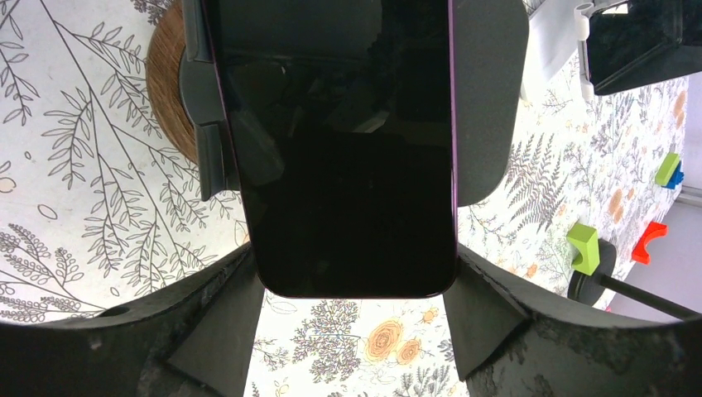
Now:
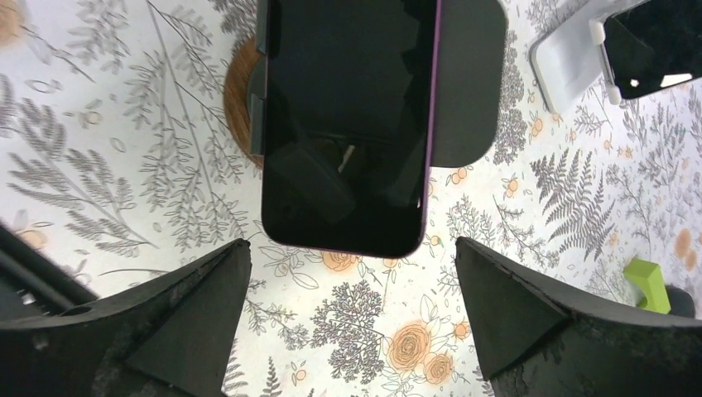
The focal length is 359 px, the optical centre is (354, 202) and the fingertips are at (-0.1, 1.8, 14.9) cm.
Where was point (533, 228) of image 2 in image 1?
[497, 214]
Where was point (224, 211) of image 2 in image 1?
[191, 259]
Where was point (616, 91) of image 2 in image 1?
[590, 87]
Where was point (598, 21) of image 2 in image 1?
[585, 16]
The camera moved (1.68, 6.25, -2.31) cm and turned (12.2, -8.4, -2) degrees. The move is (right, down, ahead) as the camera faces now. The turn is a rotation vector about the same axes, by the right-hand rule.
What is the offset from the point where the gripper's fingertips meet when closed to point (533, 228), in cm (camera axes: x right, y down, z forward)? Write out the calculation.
In image 1: (497, 214)
Lens distortion: small
With the camera's turn undone = (497, 214) rotated by (-12.2, 8.4, 2) degrees = (567, 303)
Parallax in y = 303 − 228 = 75 px
Pixels from centre = 303 − 202 = 101 px
Depth = (focal length × move down − pixels from centre × move ahead) ÷ parallax = (359 × 6.25 − 101 × (-2.31)) ÷ 75 = (2243.75 − (-233.31)) ÷ 75 = 2477.06 ÷ 75 = 33.0 cm
Right of the camera = (x − centre x) × depth ÷ focal length = (533 − 354) × 33.0 ÷ 359 = 16.5 cm
Down from the camera = (y − centre y) × depth ÷ focal length = (228 − 202) × 33.0 ÷ 359 = 2.4 cm
From the fingertips = (right, down, depth) − fingertips = (16.5, 2.4, 33.0) − (-0.1, 1.8, 14.9) = (16.6, 0.6, 18.1) cm
Is that point where the fingertips would close? no
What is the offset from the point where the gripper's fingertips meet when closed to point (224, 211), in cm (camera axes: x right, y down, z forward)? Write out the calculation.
In image 1: (191, 259)
Lens distortion: small
With the camera's turn undone = (191, 259) rotated by (-12.2, 8.4, 2) degrees = (241, 331)
Parallax in y = 331 − 211 = 120 px
Pixels from centre = 331 − 202 = 129 px
Depth = (focal length × move down − pixels from centre × move ahead) ÷ parallax = (359 × 6.25 − 129 × (-2.31)) ÷ 120 = (2243.75 − (-297.99)) ÷ 120 = 2541.74 ÷ 120 = 21.2 cm
Right of the camera = (x − centre x) × depth ÷ focal length = (224 − 354) × 21.2 ÷ 359 = -7.7 cm
Down from the camera = (y − centre y) × depth ÷ focal length = (211 − 202) × 21.2 ÷ 359 = 0.5 cm
From the fingertips = (right, down, depth) − fingertips = (-7.7, 0.5, 21.2) − (-0.1, 1.8, 14.9) = (-7.6, -1.3, 6.3) cm
Is that point where the fingertips would close? no
